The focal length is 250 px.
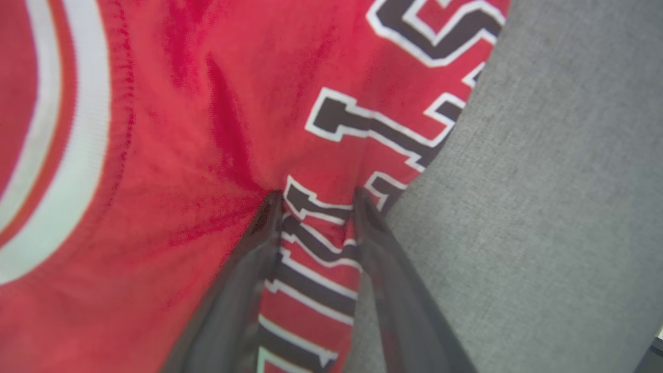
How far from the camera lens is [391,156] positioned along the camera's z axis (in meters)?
0.089

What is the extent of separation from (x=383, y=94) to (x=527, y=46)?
6.1 centimetres

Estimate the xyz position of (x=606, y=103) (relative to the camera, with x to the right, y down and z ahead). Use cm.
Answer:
(11.1, -3.0, 9.6)

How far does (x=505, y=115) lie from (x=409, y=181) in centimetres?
4.4

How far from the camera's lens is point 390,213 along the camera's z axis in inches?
3.68

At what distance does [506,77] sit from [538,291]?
0.087 m

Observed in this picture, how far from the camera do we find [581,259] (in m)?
0.102

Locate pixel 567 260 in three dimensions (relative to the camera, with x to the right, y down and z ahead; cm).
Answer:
(9.7, 3.4, 10.1)

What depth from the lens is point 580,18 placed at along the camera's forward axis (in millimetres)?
93

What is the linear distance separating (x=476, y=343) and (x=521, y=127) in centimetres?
8.7

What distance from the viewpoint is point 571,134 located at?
3.77 inches

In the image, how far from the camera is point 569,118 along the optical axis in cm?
9.5

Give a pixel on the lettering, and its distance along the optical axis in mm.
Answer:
[372,129], 87 mm

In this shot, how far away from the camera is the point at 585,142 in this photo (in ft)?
0.317

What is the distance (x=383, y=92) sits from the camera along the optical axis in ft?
0.275
